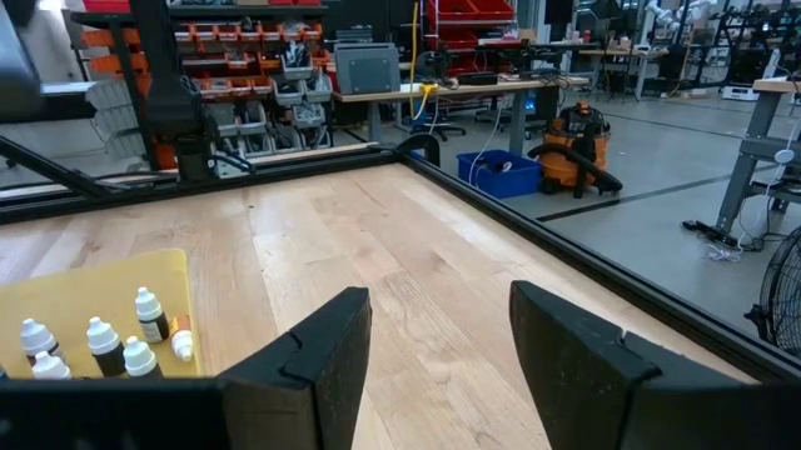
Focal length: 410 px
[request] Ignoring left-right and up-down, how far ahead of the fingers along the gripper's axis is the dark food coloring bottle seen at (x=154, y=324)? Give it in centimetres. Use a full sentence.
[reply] In the pointing direction, the distance still to close between the jaws and the dark food coloring bottle seen at (x=154, y=324) is 17.4 centimetres.
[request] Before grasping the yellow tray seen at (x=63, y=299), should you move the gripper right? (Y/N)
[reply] N
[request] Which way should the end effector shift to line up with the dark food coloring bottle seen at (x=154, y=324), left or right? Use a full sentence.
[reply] Aligning the TCP with the dark food coloring bottle seen at (x=154, y=324) requires a shift to the left.
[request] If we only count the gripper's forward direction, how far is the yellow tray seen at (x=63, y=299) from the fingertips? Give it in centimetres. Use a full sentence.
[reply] Moving straight along its axis, the tool tip reaches the level of the yellow tray seen at (x=63, y=299) after 17.9 centimetres.
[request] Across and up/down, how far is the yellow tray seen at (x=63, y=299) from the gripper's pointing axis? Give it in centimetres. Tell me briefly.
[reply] You'd move 27.7 centimetres to the left and 10.8 centimetres down.
